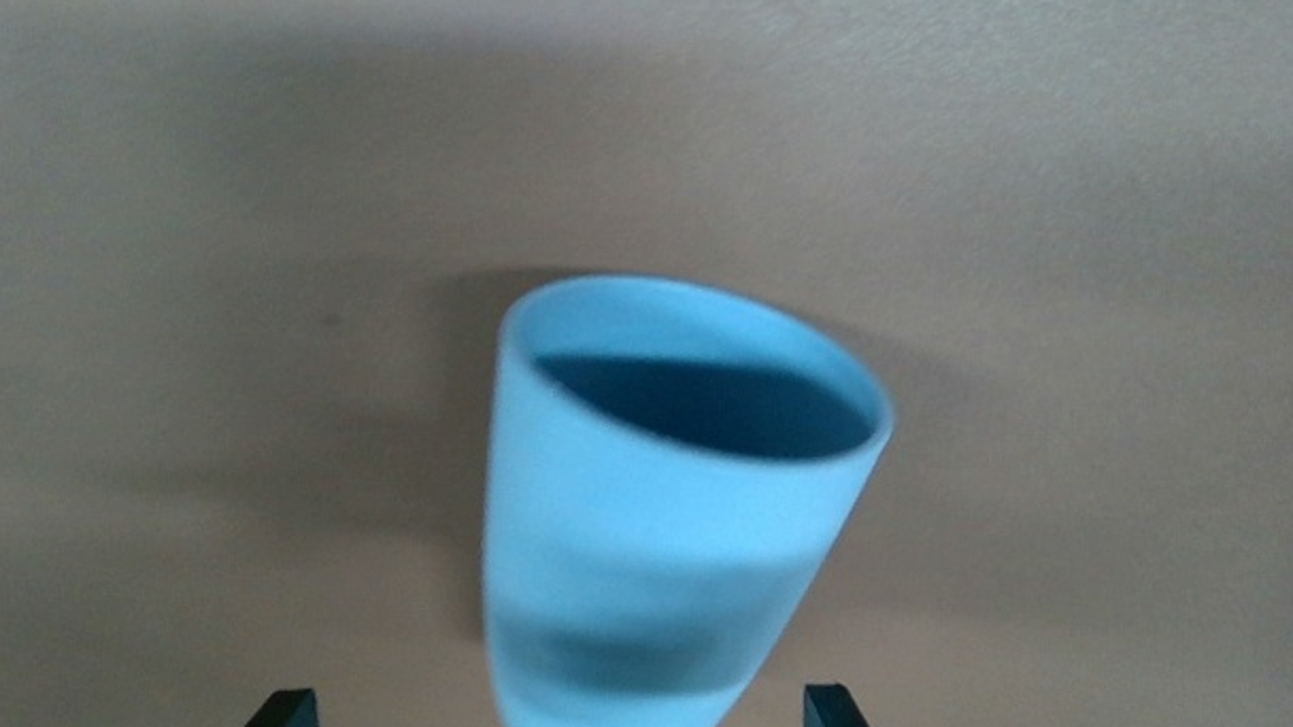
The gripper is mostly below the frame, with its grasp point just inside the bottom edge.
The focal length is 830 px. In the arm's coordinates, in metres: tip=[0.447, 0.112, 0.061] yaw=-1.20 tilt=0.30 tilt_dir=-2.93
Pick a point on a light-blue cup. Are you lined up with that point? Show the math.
Light-blue cup: pixel (658, 581)
Going straight down, the gripper lands at: (570, 650)
Error right in the image ≈ 0.018 m
Error up in the image ≈ 0.022 m
Image right, in the arm's axes = (cos(yaw), sin(yaw)) = (cos(-1.20), sin(-1.20)) = (0.362, -0.932)
Image up, in the arm's axes = (-sin(yaw), cos(yaw)) = (0.932, 0.362)
Move = error right × image right + error up × image up = 0.018 × (0.362, -0.932) + 0.022 × (0.932, 0.362) = (0.027, -0.009) m
Goal = tip + move = (0.447, 0.112) + (0.027, -0.009) = (0.474, 0.103) m
Length of the move = √(0.027² + (-0.009)²) = 0.028 m
Lined up (within 0.02 m)? 0.028 ≥ 0.02, so no
